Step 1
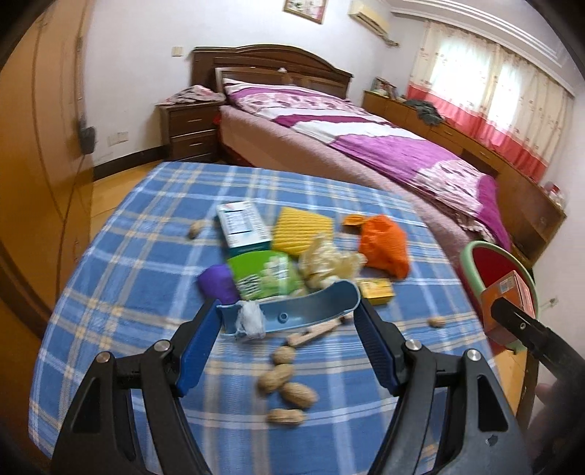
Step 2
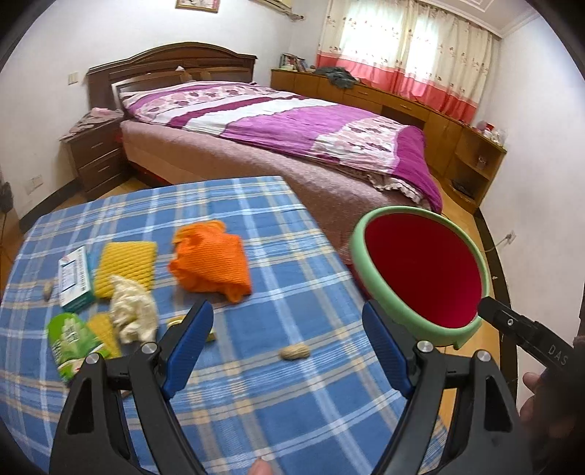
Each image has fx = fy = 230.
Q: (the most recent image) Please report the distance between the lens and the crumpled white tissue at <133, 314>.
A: 156 mm.
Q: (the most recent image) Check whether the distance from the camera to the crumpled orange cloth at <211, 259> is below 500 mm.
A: Yep.
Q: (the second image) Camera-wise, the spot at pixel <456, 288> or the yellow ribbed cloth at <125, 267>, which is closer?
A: The yellow ribbed cloth at <125, 267>.
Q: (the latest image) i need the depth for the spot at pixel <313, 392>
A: 164 mm.
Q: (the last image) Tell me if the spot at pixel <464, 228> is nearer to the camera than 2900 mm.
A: Yep.
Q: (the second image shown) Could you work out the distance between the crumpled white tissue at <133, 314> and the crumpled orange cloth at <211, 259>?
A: 94 mm.
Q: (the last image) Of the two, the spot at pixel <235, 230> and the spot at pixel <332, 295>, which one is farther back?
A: The spot at pixel <235, 230>.
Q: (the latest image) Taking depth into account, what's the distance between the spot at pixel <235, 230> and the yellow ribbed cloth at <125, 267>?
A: 156 mm.
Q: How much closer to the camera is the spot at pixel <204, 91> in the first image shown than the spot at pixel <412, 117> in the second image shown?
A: 869 mm.
